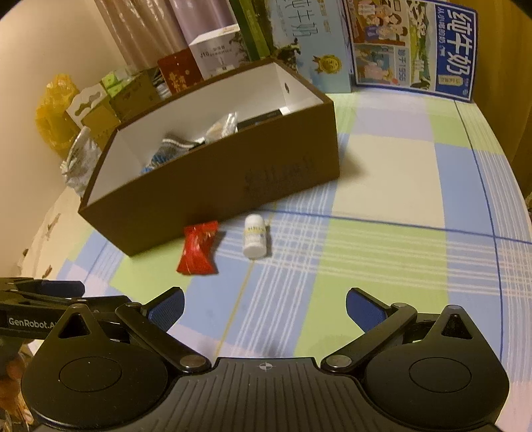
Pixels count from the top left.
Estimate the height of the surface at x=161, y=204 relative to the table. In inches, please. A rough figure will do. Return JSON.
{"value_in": 3}

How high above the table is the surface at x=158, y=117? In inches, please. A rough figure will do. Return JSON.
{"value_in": 4}

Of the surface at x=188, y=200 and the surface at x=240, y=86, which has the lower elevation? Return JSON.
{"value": "surface at x=188, y=200"}

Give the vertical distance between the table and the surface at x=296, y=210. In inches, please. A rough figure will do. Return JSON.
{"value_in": 0}

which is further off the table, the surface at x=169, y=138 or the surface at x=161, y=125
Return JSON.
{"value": "surface at x=161, y=125"}

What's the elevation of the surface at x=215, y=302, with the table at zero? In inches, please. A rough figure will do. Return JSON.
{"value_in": 0}

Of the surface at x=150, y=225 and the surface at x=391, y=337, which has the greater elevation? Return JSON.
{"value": "surface at x=391, y=337"}

